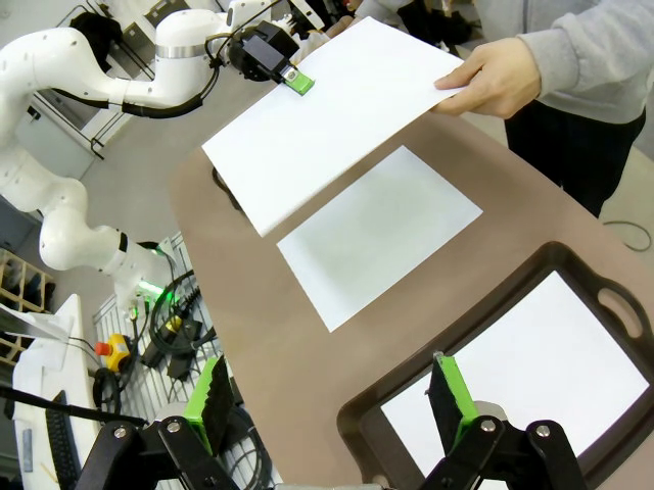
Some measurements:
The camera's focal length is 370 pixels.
Query: From end to end, how long is the paper located at <373, 234>?
Result: about 29.2 cm
Query: The paper located at <373, 234> — depth?
Result: about 59.0 cm
